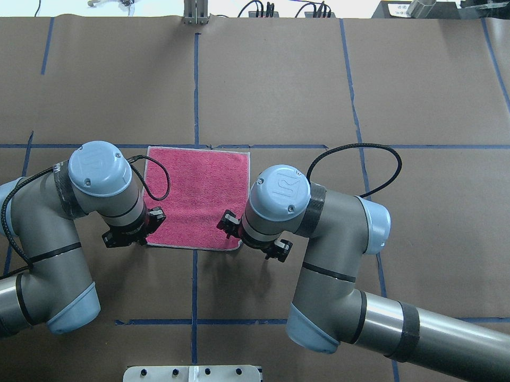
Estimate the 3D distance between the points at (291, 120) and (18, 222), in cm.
67.1
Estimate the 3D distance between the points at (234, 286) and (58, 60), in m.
0.73
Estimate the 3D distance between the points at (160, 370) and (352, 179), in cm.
58.7
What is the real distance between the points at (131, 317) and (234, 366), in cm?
22.6
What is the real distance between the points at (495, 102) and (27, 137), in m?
1.17
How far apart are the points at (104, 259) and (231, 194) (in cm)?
31.3
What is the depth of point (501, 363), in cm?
46.0
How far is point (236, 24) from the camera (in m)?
1.03
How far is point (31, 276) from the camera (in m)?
0.50
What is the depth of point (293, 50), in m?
1.00
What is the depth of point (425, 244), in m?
0.82
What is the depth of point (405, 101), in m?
0.94
